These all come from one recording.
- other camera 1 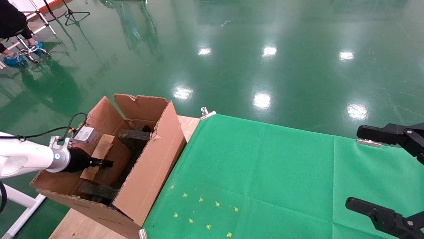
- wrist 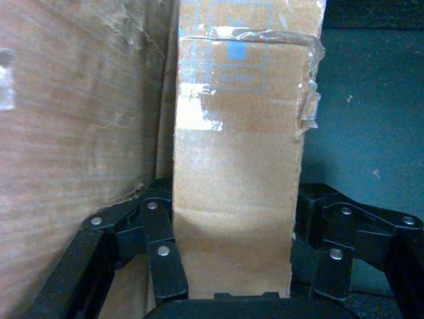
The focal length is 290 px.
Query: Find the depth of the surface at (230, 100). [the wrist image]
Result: It's 0.113 meters away.
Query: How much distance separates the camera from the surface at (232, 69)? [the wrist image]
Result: Depth: 0.111 meters.
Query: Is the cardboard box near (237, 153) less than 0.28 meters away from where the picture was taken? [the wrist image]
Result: Yes
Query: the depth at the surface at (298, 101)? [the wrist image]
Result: 0.111 meters from the camera.
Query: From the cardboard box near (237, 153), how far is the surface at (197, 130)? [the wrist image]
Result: Around 0.018 meters.
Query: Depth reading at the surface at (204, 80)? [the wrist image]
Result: The surface at (204, 80) sits about 0.113 meters away.
